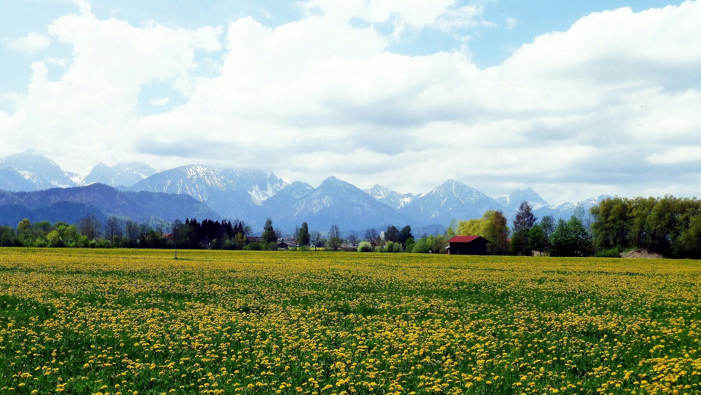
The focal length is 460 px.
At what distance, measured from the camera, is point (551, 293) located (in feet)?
88.8

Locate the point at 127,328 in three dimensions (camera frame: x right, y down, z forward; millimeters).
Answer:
(-7737, 4571, 15836)

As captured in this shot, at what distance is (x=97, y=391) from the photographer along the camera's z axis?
33.7ft

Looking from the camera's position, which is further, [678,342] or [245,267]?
[245,267]

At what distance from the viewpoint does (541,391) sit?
1041 cm

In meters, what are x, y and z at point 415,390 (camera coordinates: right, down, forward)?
(1.53, 4.50, 10.65)

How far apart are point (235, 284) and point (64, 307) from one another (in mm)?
11343

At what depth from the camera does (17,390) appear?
34.1 feet

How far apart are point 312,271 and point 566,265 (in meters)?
38.3

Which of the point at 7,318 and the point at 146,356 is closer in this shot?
the point at 146,356

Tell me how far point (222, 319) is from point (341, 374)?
7784mm

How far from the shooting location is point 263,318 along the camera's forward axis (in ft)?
58.7

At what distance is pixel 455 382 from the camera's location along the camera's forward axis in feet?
36.1

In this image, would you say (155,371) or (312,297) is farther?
(312,297)

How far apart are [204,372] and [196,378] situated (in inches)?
15.9

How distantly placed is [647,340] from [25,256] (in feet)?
234

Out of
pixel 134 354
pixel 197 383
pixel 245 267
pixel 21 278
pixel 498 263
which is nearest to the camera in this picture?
pixel 197 383

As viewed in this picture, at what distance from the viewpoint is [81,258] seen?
6206 centimetres

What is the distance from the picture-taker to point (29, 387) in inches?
413

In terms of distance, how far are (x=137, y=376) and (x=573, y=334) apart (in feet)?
46.3

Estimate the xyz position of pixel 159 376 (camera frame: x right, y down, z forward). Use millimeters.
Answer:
(-4798, 4505, 11438)

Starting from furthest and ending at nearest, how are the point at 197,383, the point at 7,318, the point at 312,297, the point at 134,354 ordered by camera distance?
1. the point at 312,297
2. the point at 7,318
3. the point at 134,354
4. the point at 197,383

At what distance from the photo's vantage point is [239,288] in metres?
27.4
